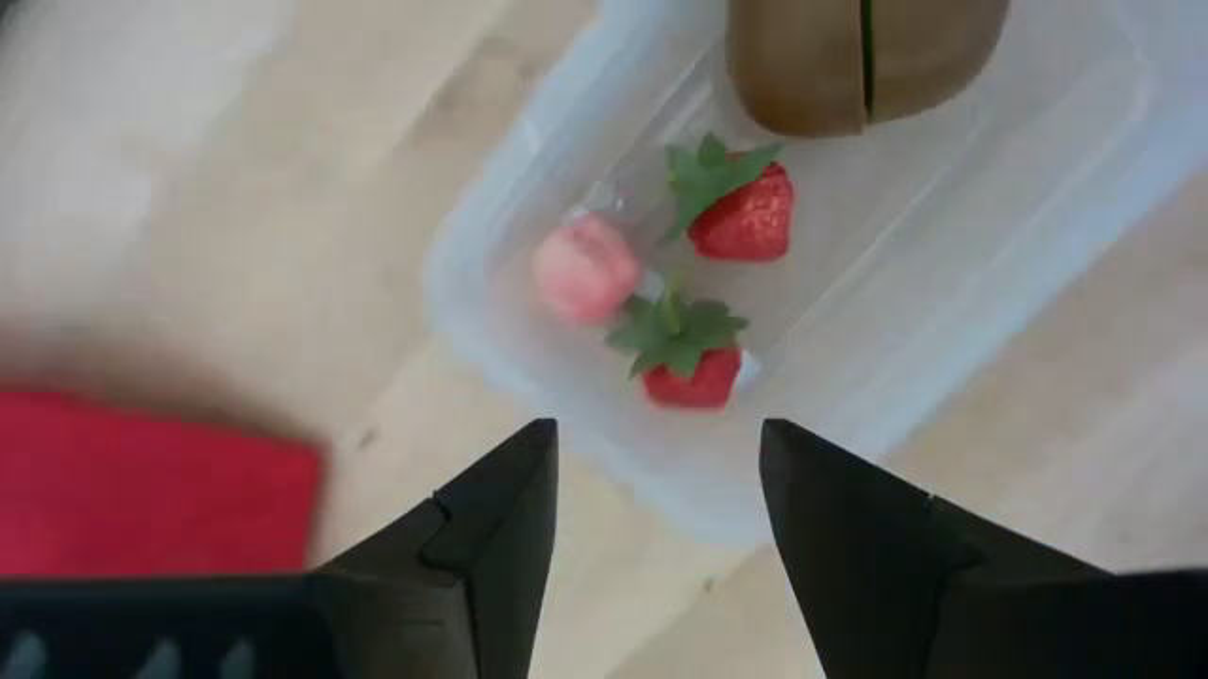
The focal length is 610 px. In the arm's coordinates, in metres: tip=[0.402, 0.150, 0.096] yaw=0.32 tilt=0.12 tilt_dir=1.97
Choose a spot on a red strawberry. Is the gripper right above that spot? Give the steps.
Red strawberry: pixel (699, 393)
Spot straight below the gripper: (646, 352)
Error right in the image ≈ 0.015 m
Error up in the image ≈ -0.011 m
Image right, in the arm's axes = (cos(yaw), sin(yaw)) = (cos(0.32), sin(0.32)) = (0.949, 0.315)
Image up, in the arm's axes = (-sin(yaw), cos(yaw)) = (-0.315, 0.949)
Move = error right × image right + error up × image up = 0.015 × (0.949, 0.315) + (-0.011) × (-0.315, 0.949) = (0.018, -0.006) m
Goal = tip + move = (0.402, 0.150) + (0.018, -0.006) = (0.420, 0.144) m
Length of the move = √(0.018² + (-0.006)²) = 0.019 m
Lined up (within 0.02 m)? 0.019 < 0.02, so yes
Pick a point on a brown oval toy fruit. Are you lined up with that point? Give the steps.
Brown oval toy fruit: pixel (844, 65)
Spot straight below the gripper: (646, 352)
Error right in the image ≈ 0.043 m
Error up in the image ≈ 0.074 m
Image right, in the arm's axes = (cos(yaw), sin(yaw)) = (cos(0.32), sin(0.32)) = (0.949, 0.315)
Image up, in the arm's axes = (-sin(yaw), cos(yaw)) = (-0.315, 0.949)
Move = error right × image right + error up × image up = 0.043 × (0.949, 0.315) + 0.074 × (-0.315, 0.949) = (0.017, 0.084) m
Goal = tip + move = (0.402, 0.150) + (0.017, 0.084) = (0.419, 0.234) m
Length of the move = √(0.017² + 0.084²) = 0.086 m
Lined up (within 0.02 m)? 0.086 ≥ 0.02, so no
